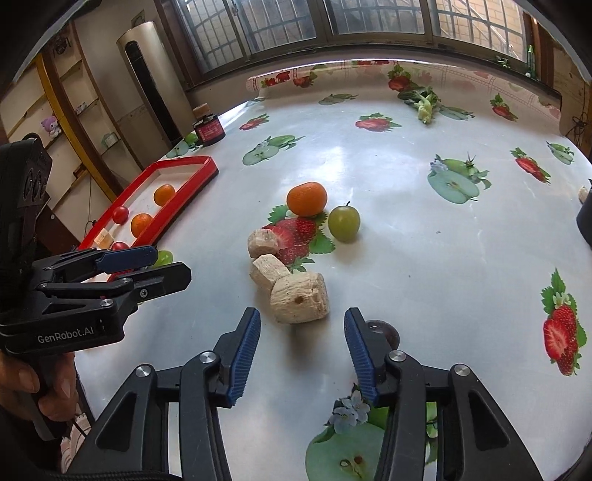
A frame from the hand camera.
Q1. If a scanner read this picture from top to bottom, which of the green grape-like fruit seen at (344, 218) or the biggest beige chunk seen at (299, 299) would get scanned first?
A1. The green grape-like fruit

Q2. After rotating the image 180 degrees, would the biggest beige chunk be shown lower than the green grape-like fruit seen at (344, 218)?
A2. No

